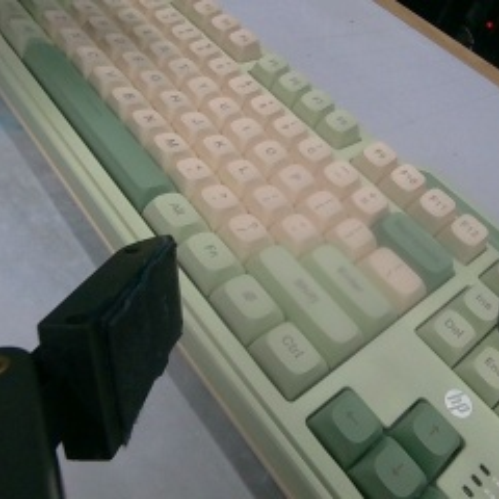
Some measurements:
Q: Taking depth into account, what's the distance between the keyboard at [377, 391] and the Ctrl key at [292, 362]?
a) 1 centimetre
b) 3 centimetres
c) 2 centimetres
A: b) 3 centimetres
